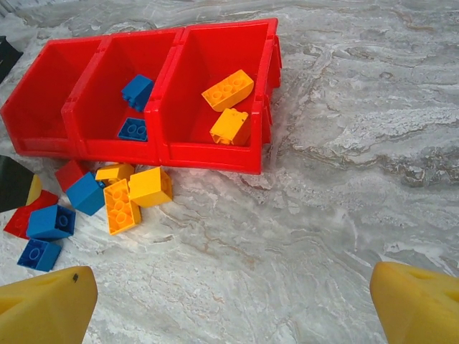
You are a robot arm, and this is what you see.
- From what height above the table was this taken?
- Approximately 28.7 centimeters
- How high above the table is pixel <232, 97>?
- Approximately 2.3 centimeters
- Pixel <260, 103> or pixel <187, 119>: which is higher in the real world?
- Pixel <260, 103>
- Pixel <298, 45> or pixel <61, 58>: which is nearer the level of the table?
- Pixel <298, 45>
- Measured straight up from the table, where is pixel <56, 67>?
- Approximately 5.5 centimeters
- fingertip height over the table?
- Approximately 19.1 centimeters
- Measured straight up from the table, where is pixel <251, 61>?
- Approximately 2.8 centimeters
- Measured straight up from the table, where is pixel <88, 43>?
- Approximately 7.3 centimeters
